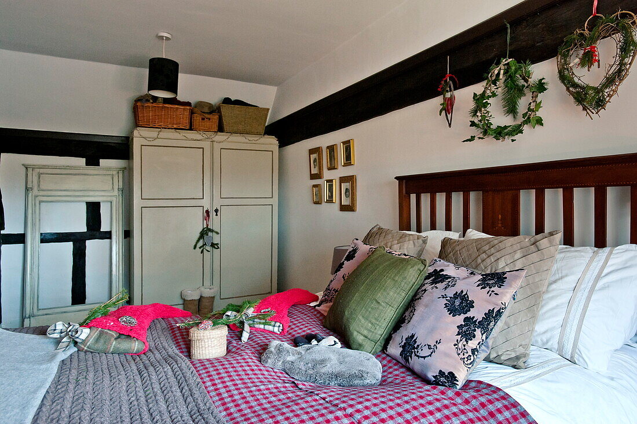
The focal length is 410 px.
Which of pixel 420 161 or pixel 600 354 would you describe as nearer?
pixel 600 354

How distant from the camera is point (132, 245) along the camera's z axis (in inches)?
143

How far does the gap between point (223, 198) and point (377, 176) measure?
1.68 metres

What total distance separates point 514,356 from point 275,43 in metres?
2.74

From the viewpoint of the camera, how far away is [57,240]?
375 cm

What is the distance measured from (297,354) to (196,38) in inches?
104

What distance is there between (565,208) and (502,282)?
2.01 feet

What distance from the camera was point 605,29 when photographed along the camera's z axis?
1.50 metres

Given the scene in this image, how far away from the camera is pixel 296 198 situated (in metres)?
3.99

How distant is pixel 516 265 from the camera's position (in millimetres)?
1403

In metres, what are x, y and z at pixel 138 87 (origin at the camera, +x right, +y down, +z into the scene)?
(-1.67, -1.16, 3.80)

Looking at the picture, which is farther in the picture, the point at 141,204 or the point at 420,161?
the point at 141,204

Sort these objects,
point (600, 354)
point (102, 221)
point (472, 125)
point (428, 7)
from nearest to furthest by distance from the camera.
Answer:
point (600, 354)
point (472, 125)
point (428, 7)
point (102, 221)

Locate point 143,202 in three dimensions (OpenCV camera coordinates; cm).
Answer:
(-153, -8, 357)

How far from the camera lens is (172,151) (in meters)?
3.66

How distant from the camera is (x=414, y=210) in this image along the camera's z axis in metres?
2.47

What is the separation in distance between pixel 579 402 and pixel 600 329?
0.27 m

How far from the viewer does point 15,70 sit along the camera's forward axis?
3363mm

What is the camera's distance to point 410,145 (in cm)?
254

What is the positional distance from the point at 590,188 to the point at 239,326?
4.83 feet

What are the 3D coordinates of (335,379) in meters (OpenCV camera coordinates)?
(0.05, 0.49, 1.19)

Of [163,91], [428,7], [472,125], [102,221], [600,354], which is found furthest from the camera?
[102,221]
